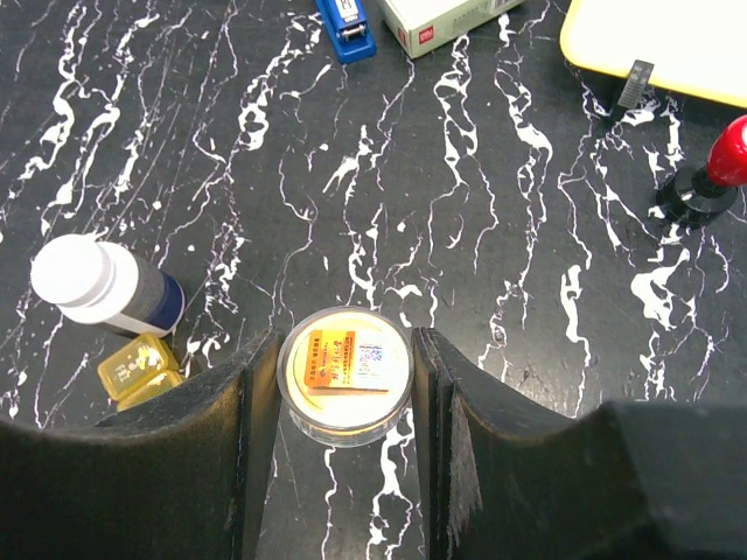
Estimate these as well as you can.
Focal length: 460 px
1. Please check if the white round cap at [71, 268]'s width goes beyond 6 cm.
No
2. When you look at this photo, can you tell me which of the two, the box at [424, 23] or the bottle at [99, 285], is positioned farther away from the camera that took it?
The box
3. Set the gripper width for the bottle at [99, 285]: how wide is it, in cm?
4.6 cm
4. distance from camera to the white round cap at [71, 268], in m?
0.242 m
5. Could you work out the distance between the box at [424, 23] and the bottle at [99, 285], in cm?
28.7 cm
